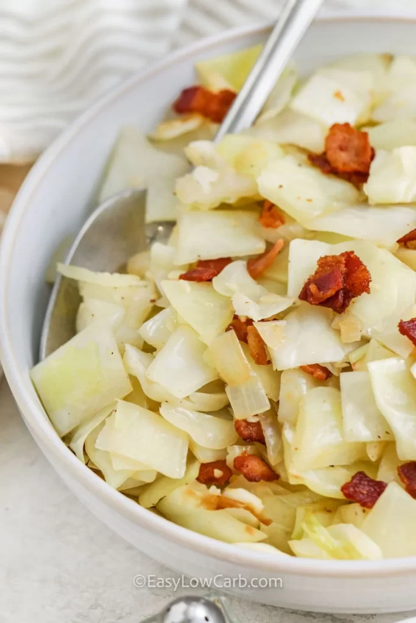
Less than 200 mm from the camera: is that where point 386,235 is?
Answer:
no
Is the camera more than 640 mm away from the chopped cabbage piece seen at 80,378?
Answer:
no
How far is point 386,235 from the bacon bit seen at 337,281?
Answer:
Close to 37 mm.
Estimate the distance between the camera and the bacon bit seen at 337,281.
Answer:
Close to 337 mm.
